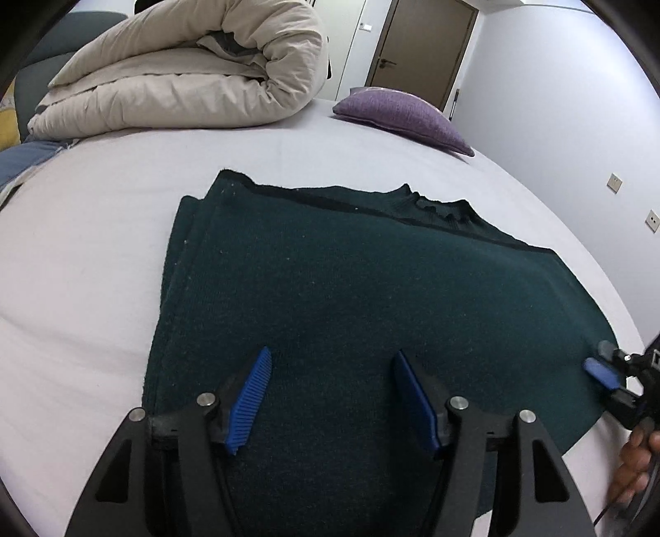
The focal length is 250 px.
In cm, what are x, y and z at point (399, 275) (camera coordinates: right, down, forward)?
(4.4, -0.7, 15.9)

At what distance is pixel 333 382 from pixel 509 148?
6.688 ft

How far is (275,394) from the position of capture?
0.100 metres

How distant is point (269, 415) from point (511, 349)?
0.563ft

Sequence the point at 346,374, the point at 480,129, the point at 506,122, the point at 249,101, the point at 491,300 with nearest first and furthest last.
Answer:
the point at 346,374 → the point at 491,300 → the point at 249,101 → the point at 506,122 → the point at 480,129

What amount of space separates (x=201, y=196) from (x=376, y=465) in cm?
23.4

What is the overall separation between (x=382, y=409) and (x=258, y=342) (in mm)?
65

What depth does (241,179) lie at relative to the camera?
0.203m

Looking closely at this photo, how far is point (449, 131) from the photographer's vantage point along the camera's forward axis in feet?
1.777

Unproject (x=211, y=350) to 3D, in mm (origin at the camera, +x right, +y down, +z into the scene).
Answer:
(-54, 30, 105)

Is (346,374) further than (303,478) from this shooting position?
Yes

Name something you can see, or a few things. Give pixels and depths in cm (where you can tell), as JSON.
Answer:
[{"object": "purple cushion", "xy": [406, 116], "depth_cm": 53.7}, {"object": "bed", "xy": [103, 256]}]

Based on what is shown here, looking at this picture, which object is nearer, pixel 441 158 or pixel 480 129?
pixel 441 158

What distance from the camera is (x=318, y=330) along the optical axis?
12.4 cm

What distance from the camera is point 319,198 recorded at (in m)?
0.200

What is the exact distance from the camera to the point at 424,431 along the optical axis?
70 mm

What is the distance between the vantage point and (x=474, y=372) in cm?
12.6

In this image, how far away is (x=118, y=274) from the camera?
12.1cm
